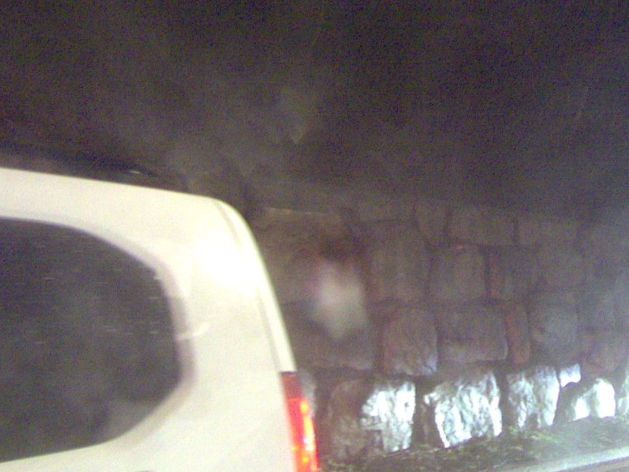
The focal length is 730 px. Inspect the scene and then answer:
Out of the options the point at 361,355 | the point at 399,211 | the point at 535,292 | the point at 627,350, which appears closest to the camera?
the point at 361,355

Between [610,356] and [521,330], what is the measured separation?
5.84 feet

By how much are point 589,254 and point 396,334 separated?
12.0ft

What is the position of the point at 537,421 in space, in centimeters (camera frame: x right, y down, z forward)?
(256, 203, 800)

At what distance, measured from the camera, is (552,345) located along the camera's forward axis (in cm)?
850

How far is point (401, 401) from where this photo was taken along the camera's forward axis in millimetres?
6858

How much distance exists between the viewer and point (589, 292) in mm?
9062

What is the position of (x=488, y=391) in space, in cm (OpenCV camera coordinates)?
(192, 163, 770)

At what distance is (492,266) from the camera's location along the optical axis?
814cm

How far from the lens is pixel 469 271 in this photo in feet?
25.8

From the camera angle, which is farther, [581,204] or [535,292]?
[581,204]

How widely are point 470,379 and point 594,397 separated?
2.26 m

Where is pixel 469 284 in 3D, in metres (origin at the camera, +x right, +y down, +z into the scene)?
(1.71, 0.51, 7.82)

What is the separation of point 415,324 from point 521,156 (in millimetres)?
11472

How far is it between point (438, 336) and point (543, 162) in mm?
11962

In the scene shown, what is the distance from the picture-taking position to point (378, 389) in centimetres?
671

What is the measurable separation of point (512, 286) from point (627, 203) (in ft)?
34.1

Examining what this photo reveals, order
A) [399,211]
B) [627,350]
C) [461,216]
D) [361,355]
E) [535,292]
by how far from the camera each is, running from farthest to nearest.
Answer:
[627,350] → [535,292] → [461,216] → [399,211] → [361,355]

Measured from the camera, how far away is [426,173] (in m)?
13.1

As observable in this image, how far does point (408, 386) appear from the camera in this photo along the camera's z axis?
6.98m

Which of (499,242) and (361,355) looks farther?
(499,242)

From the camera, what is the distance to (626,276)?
9.77 meters
